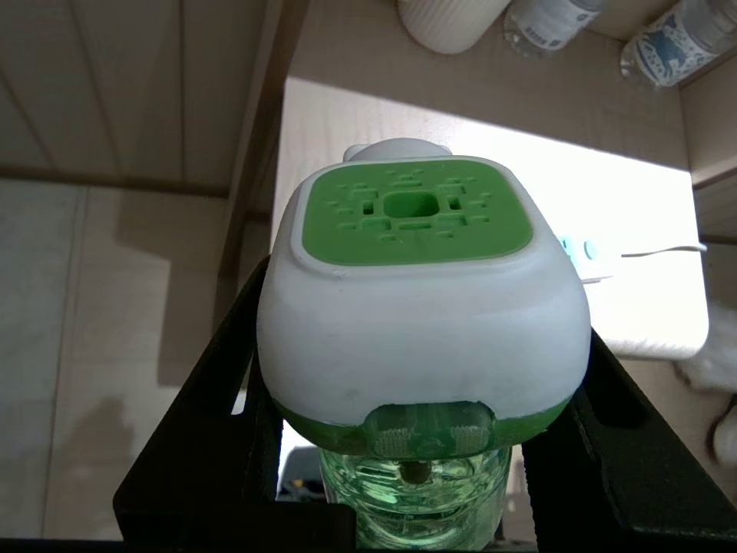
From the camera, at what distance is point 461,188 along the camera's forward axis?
3.79 inches

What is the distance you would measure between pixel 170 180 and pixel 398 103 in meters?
0.69

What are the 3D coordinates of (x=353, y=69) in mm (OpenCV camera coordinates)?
(-14, -184, 450)

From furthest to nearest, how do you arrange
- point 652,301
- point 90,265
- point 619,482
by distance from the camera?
1. point 90,265
2. point 652,301
3. point 619,482

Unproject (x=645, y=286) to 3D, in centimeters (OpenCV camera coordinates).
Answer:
(27.5, 1.0, 50.8)

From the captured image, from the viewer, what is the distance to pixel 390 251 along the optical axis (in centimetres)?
8.1

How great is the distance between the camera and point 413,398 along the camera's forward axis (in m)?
0.08

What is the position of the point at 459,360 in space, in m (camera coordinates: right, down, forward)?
(0.013, 0.013, 0.075)

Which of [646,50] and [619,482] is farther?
[646,50]

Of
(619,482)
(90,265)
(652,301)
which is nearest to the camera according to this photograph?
(619,482)

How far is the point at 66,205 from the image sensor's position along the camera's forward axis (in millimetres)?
989

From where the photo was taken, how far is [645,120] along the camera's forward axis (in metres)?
0.57

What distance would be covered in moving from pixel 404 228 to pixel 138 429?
107.4 centimetres

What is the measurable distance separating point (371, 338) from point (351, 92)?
40.5 cm

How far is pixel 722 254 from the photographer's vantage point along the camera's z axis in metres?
1.73

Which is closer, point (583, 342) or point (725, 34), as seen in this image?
point (583, 342)

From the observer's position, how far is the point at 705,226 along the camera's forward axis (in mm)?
1528

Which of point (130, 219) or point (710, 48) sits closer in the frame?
point (710, 48)

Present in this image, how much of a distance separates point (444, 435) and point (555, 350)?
0.02 m

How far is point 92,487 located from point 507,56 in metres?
1.04

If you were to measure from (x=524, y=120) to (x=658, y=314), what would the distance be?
0.23 metres

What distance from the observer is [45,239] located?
38.30 inches

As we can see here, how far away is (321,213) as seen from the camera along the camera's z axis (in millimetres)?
91
